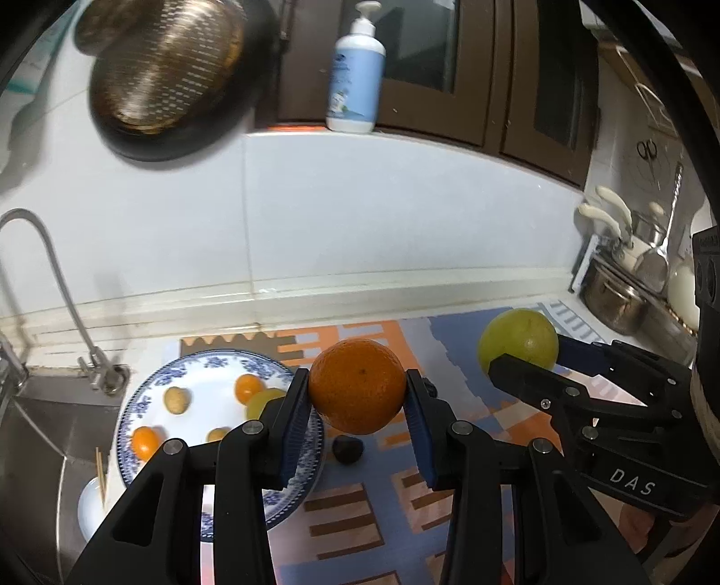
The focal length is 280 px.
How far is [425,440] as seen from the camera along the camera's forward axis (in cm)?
7.4

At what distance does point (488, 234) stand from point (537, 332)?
0.327 metres

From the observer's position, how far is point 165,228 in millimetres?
263

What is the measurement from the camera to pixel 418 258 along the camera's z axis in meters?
0.396

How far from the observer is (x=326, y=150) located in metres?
0.273

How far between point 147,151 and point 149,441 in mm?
280

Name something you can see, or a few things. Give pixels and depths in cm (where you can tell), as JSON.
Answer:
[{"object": "small dark fruit", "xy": [348, 449], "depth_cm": 21.3}, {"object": "patterned mat", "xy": [450, 356], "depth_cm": 34.5}, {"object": "pan", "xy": [171, 77]}, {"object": "blue-and-white plate", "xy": [149, 392], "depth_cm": 23.1}, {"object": "pump bottle", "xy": [356, 72], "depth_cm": 22.9}]

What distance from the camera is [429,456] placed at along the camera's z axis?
6.8 cm

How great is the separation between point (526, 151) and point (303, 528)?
2.113ft

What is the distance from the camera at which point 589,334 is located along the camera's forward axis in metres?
0.405

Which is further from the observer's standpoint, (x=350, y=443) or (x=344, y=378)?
(x=350, y=443)

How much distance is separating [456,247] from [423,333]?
146 mm

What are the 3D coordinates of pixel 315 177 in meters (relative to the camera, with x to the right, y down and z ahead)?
(-0.047, -0.145, 0.289)

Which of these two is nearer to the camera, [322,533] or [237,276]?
[322,533]

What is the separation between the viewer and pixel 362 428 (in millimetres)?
97

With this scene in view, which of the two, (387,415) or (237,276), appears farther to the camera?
(237,276)

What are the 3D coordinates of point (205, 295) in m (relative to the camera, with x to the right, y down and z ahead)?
(-0.200, -0.013, 0.327)

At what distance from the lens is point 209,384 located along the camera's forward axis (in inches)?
10.46
